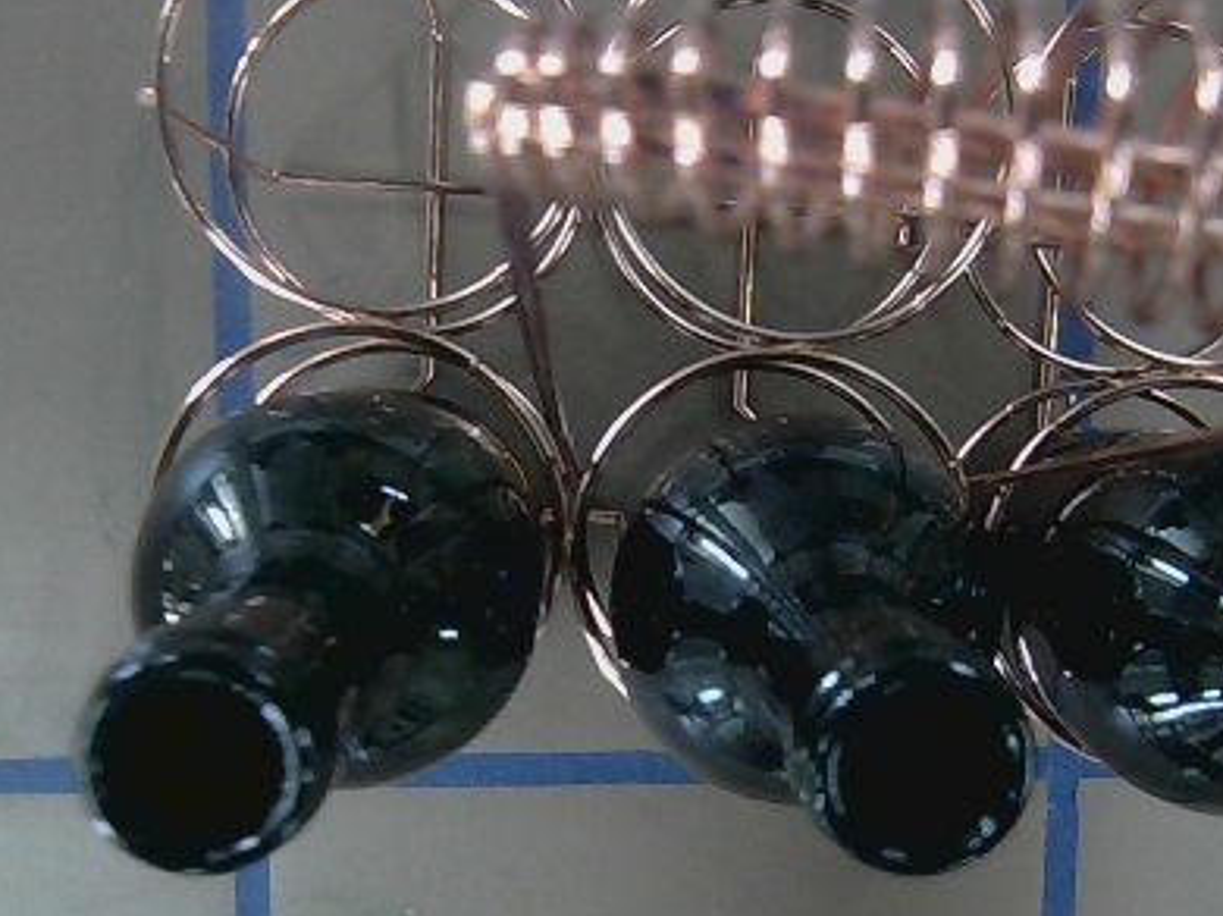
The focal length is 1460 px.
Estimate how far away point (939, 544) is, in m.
0.250
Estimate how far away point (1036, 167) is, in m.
0.099
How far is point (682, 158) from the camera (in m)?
0.097
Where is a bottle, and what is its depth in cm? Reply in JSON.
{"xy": [315, 660], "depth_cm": 17.4}
